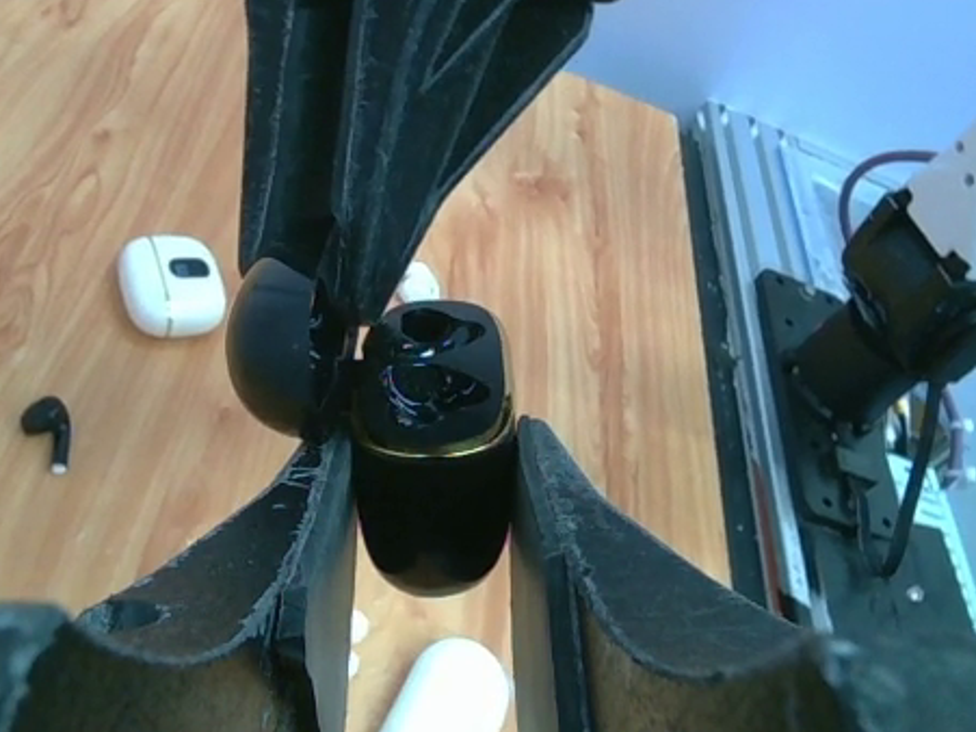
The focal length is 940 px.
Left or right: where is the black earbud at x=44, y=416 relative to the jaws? Left.
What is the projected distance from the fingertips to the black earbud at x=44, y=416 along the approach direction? 124 millimeters.
